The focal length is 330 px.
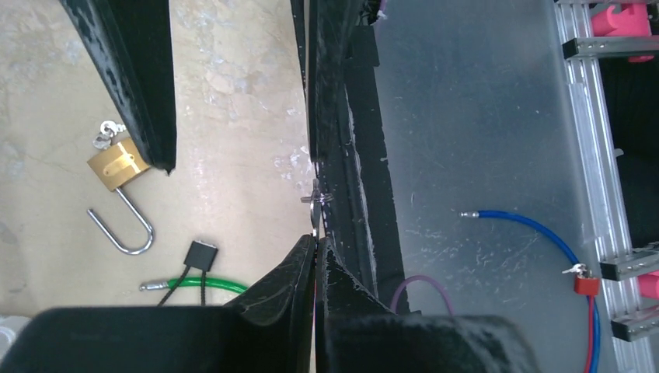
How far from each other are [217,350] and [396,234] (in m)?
0.487

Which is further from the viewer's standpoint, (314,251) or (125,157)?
(125,157)

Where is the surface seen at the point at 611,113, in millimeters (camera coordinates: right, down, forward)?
(540, -149, 645)

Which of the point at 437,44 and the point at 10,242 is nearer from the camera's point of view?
the point at 10,242

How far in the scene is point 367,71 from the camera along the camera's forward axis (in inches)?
20.13

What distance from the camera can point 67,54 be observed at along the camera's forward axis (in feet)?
1.341

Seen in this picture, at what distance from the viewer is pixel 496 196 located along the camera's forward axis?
56.1 cm

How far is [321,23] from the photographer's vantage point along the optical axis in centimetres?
8.1

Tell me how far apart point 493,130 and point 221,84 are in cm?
44.5

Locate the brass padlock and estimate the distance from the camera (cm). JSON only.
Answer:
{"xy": [116, 163], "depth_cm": 40.1}

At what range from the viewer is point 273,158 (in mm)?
470

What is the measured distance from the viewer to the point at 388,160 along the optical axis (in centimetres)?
51.2

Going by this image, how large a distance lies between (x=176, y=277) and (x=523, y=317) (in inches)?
21.46

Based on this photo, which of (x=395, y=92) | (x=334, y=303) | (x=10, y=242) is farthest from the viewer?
(x=395, y=92)

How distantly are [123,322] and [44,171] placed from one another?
0.486 m

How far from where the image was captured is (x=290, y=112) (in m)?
0.481

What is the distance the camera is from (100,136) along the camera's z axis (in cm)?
40.6

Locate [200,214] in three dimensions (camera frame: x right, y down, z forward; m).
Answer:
(-0.177, 0.034, 0.438)

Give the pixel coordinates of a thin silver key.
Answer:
(315,206)
